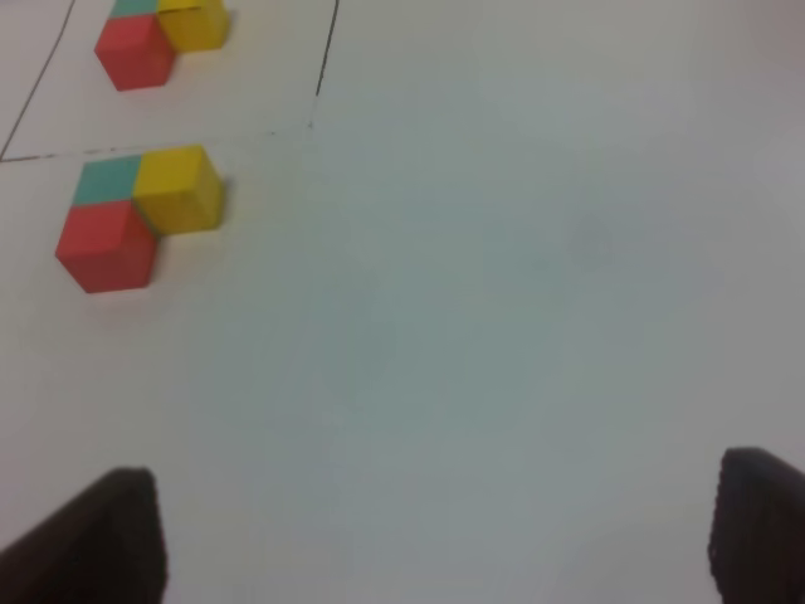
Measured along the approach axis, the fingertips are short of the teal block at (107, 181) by 39.5 centimeters.
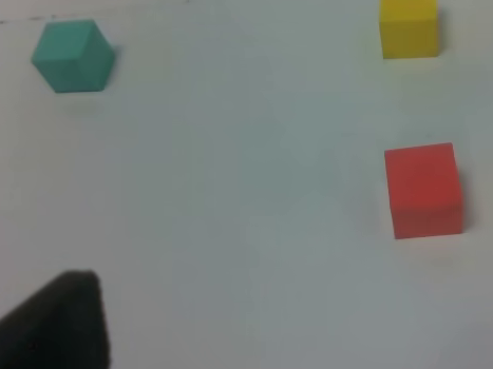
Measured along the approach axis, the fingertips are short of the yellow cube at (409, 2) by 35.2 centimeters.
